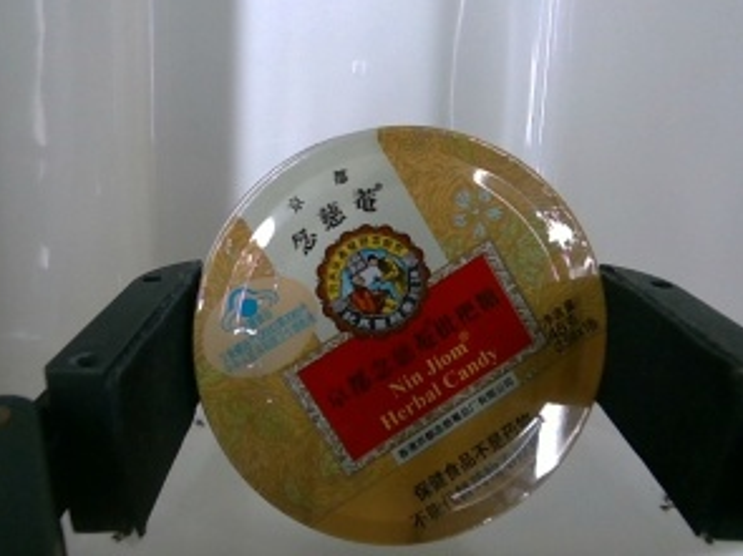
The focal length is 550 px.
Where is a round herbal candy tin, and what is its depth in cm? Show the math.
Position in the image: (399, 318)
Edges: (195, 334), (603, 334)
Apparent span = 603 - 195 = 408 px
True span ≈ 6.4 cm
Depth = focal length · true span / apparent span = 550 · 6.4 / 408 = 8.6 cm
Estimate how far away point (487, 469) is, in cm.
8.5
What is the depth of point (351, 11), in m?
0.206
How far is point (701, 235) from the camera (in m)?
0.250
